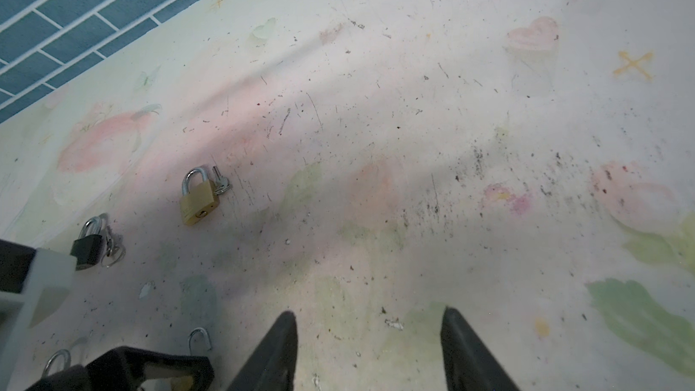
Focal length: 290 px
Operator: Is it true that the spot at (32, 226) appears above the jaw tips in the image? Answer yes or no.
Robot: Yes
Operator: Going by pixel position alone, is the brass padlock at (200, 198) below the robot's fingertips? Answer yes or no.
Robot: No
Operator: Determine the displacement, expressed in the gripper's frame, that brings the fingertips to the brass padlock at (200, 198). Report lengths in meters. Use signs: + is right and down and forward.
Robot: [-0.150, 0.062, 0.163]
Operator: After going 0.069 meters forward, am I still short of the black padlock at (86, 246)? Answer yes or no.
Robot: Yes
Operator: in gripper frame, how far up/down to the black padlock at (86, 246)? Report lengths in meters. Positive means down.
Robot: 0.116
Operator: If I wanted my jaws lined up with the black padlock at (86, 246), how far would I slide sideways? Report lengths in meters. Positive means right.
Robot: -0.280
